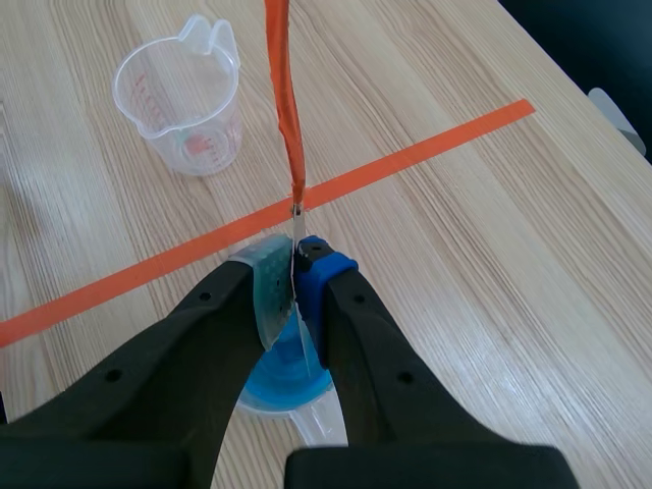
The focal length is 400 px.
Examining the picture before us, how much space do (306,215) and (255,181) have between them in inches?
2.30

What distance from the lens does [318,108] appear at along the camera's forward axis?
39.9 cm

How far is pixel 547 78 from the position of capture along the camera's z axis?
421 mm

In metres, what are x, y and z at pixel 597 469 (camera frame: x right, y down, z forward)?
(0.195, 0.167, 0.289)

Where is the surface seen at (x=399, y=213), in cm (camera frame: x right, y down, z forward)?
(6.0, -2.6, 35.9)

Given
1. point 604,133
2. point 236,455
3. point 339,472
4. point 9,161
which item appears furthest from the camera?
point 604,133

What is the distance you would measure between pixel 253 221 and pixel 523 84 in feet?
1.040

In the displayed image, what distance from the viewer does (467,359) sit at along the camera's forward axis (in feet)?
1.034

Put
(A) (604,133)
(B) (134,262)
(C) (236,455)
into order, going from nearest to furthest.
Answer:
(C) (236,455) → (B) (134,262) → (A) (604,133)

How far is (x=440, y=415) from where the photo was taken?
0.058m

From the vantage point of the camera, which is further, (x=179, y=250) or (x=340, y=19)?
(x=340, y=19)

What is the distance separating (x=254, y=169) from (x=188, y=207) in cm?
6.8

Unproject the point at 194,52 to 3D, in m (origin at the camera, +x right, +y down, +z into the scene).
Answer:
(-0.114, -0.157, 0.326)

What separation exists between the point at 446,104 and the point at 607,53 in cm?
21.9

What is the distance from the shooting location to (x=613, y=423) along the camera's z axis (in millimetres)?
301

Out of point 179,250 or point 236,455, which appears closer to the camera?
point 236,455

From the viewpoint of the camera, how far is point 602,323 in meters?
0.328

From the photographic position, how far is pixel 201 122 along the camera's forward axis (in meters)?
0.285

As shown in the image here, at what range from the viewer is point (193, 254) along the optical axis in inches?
13.38

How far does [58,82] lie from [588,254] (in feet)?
1.765

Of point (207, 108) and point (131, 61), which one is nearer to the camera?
point (131, 61)

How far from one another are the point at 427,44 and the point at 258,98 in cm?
19.5

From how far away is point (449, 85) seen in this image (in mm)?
414
